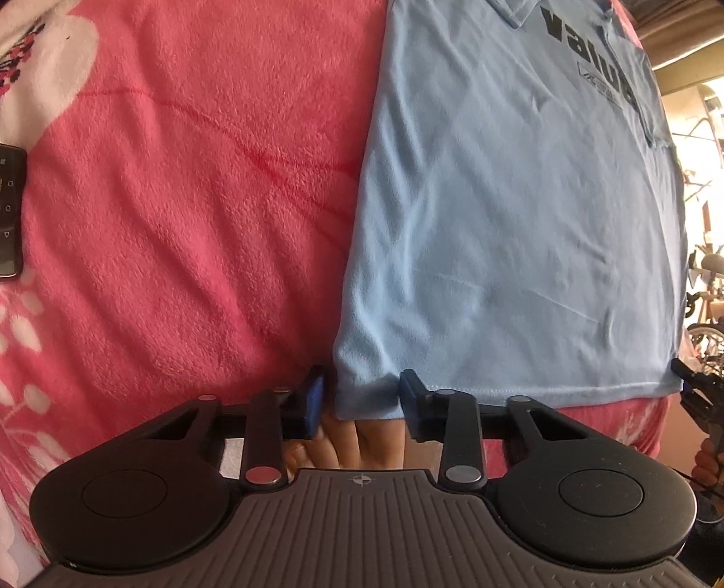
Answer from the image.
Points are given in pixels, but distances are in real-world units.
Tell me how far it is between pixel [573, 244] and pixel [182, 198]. ~0.252 meters.
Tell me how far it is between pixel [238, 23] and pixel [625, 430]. ~0.483 meters.
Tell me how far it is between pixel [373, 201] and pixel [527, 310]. ~0.123 meters.
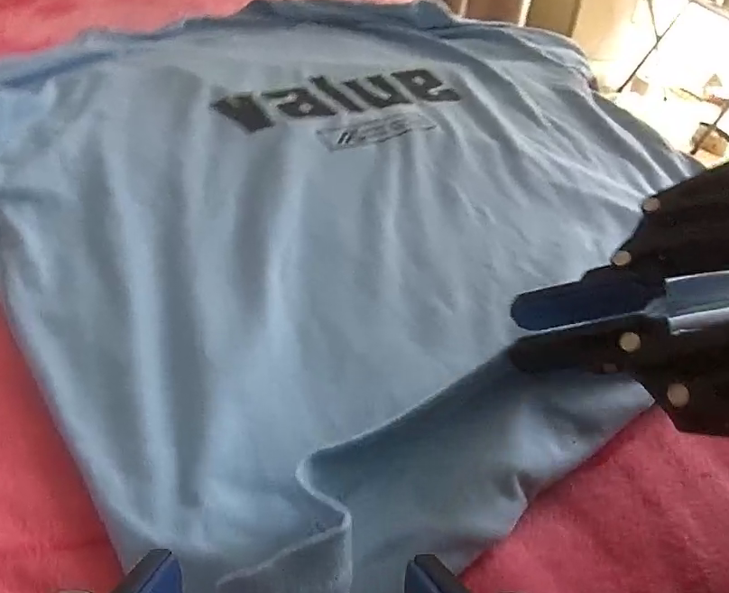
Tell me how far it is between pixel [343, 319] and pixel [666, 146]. ~0.328 meters.
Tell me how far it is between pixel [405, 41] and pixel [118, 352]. ~0.390 meters.
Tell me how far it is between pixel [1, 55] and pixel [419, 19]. ~0.351 meters.
